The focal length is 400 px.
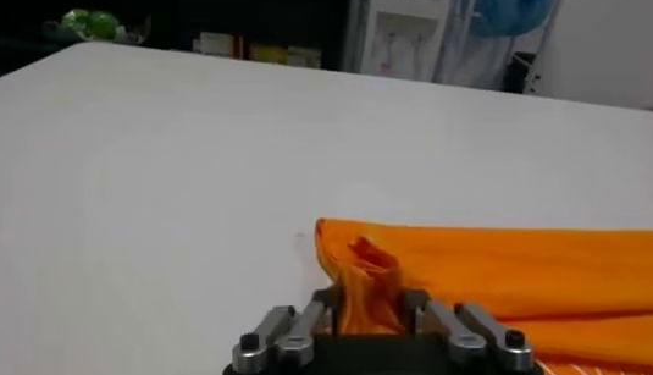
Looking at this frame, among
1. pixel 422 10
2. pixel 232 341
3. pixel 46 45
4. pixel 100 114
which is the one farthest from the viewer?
pixel 46 45

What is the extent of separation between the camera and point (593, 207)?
354 millimetres

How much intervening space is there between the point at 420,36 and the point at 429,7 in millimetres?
104

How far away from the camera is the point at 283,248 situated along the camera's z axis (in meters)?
0.260

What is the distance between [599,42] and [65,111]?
7.453ft

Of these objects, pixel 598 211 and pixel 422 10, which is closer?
pixel 598 211

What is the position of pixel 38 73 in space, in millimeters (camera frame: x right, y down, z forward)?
(-324, -128, 474)

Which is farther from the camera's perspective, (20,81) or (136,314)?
(20,81)

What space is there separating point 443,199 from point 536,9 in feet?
4.591

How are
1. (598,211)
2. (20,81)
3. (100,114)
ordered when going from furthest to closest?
(20,81), (100,114), (598,211)

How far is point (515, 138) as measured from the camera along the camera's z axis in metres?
0.480

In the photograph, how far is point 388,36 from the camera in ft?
5.028

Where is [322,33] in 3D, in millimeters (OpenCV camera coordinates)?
(-14, -701, 1858)

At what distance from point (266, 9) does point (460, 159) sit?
1643mm

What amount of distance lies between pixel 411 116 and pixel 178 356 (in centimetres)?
39.6

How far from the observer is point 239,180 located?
12.91 inches

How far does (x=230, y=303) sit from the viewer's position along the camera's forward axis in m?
0.217

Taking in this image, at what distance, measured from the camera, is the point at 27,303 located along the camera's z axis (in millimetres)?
205

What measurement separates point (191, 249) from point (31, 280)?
8.0cm

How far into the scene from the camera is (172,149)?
35.8 cm

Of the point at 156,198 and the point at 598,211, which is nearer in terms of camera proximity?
the point at 156,198

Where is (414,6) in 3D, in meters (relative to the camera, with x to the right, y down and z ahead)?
(0.323, -0.658, 1.464)

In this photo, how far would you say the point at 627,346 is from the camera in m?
0.231
